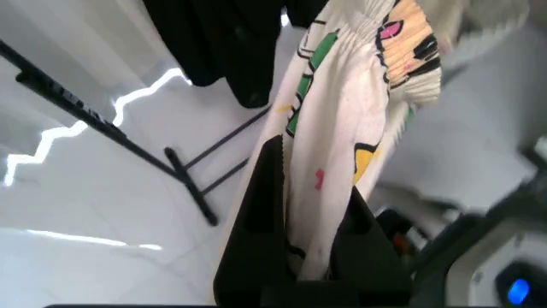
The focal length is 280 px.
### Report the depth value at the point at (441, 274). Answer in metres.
0.304 m.

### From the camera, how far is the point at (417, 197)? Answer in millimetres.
811 mm.

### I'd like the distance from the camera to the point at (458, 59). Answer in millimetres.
824 mm.

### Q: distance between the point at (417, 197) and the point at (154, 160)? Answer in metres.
0.807 m.

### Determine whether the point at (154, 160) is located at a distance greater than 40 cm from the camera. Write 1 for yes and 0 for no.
1

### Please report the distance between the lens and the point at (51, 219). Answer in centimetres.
115.5 cm.

